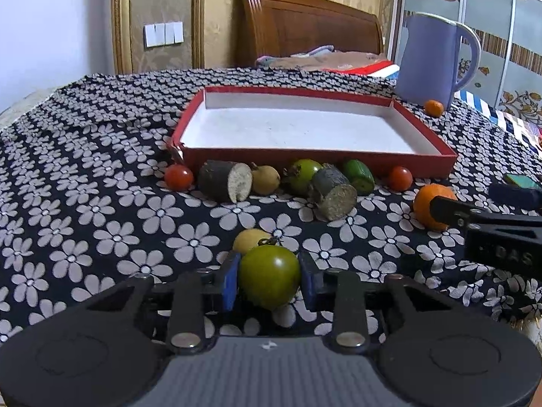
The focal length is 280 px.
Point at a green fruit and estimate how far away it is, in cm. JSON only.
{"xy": [270, 271], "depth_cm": 13.1}
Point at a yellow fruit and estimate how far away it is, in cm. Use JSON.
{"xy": [266, 178], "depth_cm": 24.9}
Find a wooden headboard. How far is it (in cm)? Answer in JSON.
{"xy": [276, 21], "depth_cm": 129.1}
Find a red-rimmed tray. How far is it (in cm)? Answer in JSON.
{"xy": [274, 126], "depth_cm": 37.7}
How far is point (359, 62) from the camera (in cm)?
155.5
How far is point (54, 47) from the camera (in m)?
0.69
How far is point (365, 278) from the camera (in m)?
0.17
